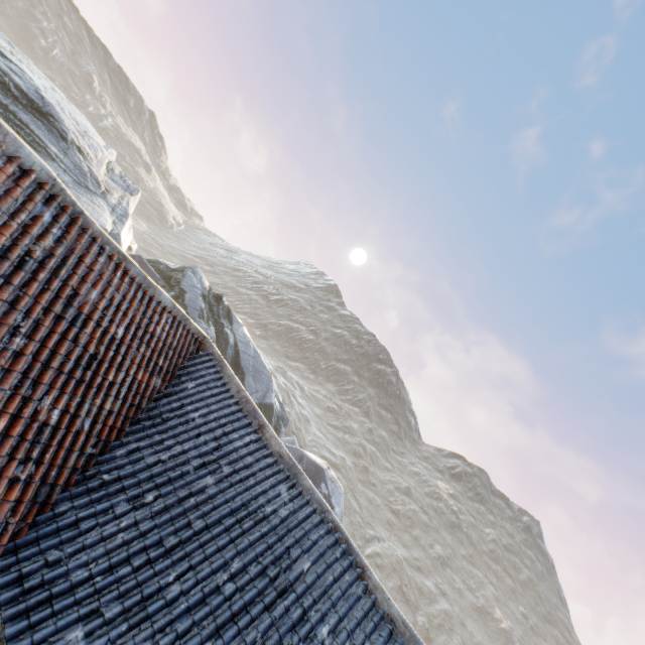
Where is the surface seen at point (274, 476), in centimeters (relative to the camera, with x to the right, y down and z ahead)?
(-87, 278, 584)

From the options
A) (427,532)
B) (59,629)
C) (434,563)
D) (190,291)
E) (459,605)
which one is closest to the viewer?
(59,629)

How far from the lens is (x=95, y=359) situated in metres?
4.94

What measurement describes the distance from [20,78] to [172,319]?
1853 cm

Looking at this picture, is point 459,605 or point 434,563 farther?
point 434,563

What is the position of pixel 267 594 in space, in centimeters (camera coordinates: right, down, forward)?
(-75, 373, 443)

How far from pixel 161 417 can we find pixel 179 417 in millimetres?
310

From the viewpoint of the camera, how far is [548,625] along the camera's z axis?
70438 millimetres

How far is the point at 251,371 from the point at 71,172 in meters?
14.9

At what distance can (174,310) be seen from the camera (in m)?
6.75

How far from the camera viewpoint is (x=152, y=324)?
614 cm

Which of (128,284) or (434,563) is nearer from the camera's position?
(128,284)

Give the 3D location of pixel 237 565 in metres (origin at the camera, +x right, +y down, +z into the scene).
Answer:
(-1.20, 3.43, 4.54)

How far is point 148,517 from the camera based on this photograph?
465cm

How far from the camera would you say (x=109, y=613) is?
374 cm

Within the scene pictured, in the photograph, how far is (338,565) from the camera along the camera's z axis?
16.4ft

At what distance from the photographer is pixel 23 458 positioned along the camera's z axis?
4012 millimetres

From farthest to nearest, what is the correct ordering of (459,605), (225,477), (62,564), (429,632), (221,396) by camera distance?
(459,605), (429,632), (221,396), (225,477), (62,564)

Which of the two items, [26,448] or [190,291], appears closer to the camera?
[26,448]

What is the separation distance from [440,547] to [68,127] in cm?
7472

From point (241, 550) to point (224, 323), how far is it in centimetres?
1977

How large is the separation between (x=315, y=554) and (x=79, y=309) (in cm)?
511

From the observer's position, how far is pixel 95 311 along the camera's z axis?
494 cm
